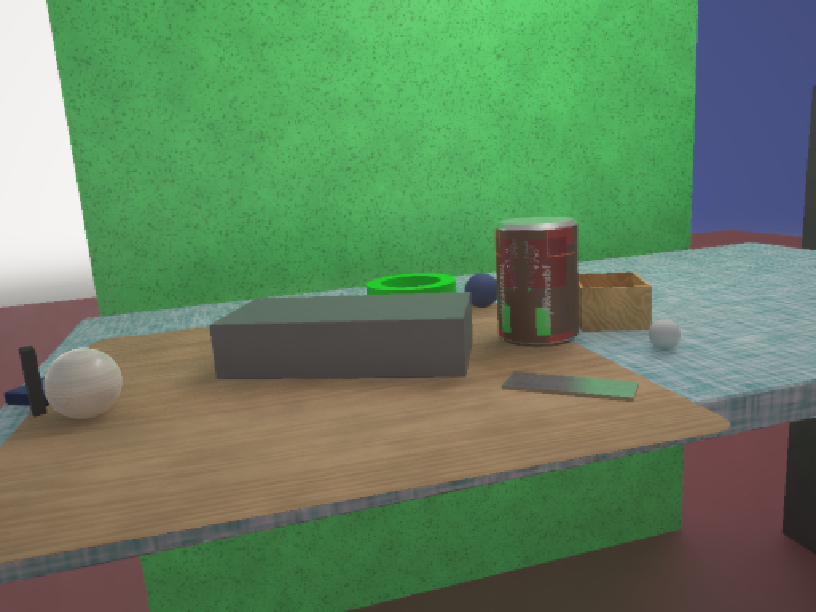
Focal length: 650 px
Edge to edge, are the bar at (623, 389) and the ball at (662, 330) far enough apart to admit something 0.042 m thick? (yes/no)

Yes

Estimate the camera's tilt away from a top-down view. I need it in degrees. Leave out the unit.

78

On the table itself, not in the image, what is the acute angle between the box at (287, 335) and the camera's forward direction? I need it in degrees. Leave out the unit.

81

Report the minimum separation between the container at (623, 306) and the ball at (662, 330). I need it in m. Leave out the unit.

0.050

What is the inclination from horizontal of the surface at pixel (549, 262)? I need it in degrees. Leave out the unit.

90

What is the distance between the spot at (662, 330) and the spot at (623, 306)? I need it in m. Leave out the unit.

0.075

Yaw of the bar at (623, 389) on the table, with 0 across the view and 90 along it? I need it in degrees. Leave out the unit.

25

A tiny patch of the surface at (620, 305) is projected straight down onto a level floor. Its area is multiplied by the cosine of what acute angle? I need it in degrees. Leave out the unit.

90

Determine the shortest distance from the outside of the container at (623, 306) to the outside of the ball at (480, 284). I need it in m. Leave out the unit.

0.083

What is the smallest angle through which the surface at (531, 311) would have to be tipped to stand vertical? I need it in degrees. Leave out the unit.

0

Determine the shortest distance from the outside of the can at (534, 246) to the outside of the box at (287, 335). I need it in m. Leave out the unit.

0.025

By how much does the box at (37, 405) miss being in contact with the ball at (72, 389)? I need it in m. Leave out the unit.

0.013

